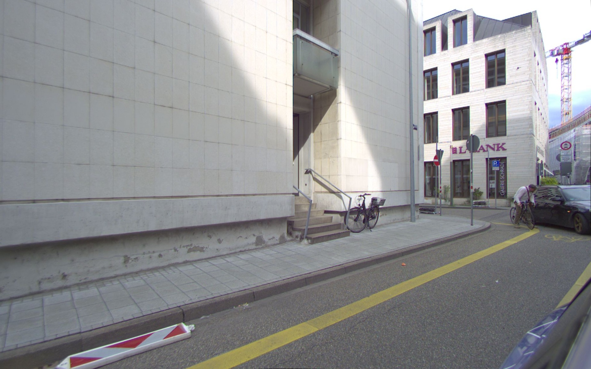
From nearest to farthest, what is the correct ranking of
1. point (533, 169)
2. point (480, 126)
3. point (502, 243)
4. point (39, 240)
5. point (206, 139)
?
point (39, 240) < point (206, 139) < point (502, 243) < point (533, 169) < point (480, 126)

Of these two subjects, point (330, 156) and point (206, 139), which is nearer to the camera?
point (206, 139)

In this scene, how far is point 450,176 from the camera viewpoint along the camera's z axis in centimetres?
2507

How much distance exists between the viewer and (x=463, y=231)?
9.41 meters

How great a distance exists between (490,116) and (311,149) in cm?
2057

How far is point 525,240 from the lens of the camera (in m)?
8.17

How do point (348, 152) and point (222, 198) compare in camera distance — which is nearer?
point (222, 198)

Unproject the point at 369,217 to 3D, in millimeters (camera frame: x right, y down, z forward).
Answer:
(2518, 1129, 9825)

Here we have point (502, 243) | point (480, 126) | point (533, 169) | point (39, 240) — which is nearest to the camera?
point (39, 240)

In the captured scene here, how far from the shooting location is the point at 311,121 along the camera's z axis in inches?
374

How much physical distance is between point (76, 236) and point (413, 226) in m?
9.21

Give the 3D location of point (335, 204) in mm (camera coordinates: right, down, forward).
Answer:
(1289, 649, 8903)

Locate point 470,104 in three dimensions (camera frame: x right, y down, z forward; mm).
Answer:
(14132, -5843, 24188)

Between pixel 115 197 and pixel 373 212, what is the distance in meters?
7.61

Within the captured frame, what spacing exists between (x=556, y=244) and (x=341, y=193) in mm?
5445

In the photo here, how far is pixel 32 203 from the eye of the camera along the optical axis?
3972mm

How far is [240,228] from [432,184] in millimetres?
25308

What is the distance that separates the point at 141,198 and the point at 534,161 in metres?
25.3

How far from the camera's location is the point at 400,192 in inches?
442

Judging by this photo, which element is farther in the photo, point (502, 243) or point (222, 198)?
point (502, 243)

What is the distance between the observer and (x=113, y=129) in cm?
467

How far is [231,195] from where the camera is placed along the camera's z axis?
6.11 meters

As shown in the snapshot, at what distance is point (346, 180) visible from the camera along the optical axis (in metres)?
8.93
